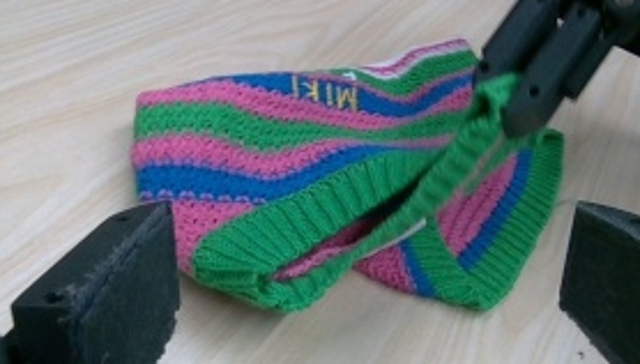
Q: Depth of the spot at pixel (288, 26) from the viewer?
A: ~12.2 in.
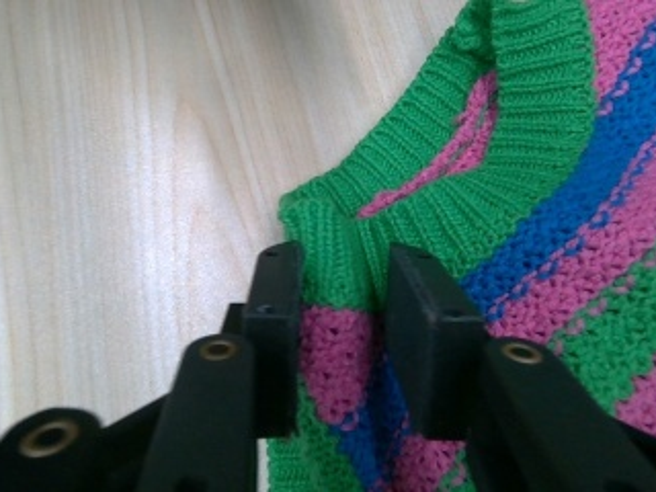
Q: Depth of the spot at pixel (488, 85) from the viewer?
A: ~5.1 in.
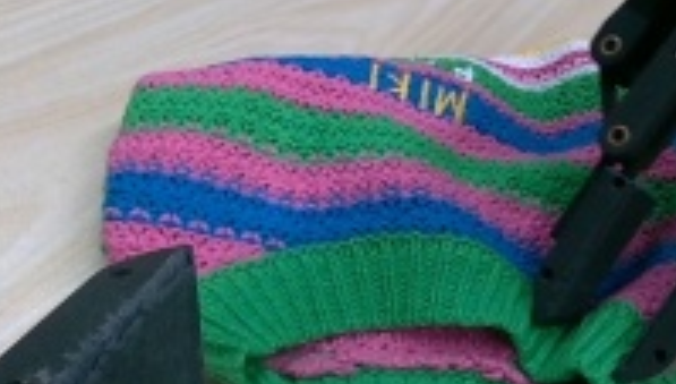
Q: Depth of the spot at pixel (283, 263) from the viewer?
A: ~6.8 in.
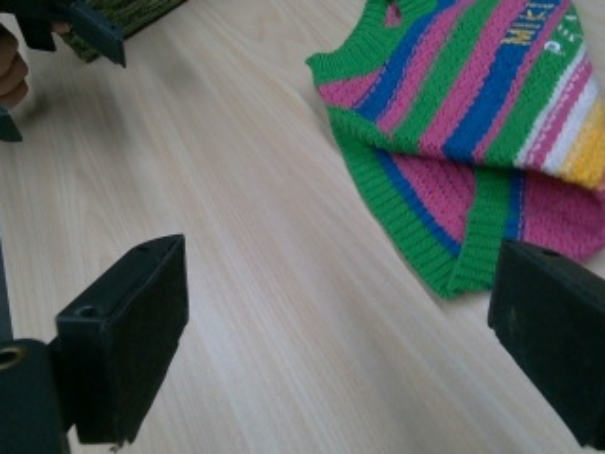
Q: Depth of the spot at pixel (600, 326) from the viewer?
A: ~2.6 in.
